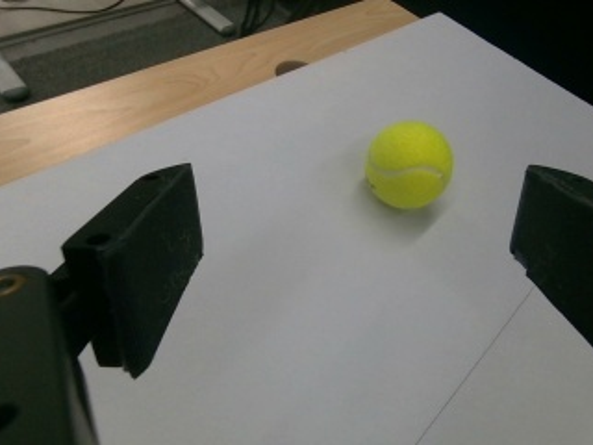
> How far back from the lens is point column 328, row 334?
The camera is 0.250 m from point column 328, row 334.
> Point column 484, row 234: how much farther than point column 425, row 379?
By about 0.074 m.
> is point column 440, row 286 behind point column 245, row 406 depth-wise
True or false?
True
> Which is nearer to us in this shot, point column 332, row 345 or point column 180, row 236?
I'd say point column 180, row 236.
> What is the Euclidean distance between point column 440, row 286 and point column 332, row 345?
0.091 m or so.
> Give the 3D distance separating point column 245, row 406 and point column 425, row 379.
~0.107 m
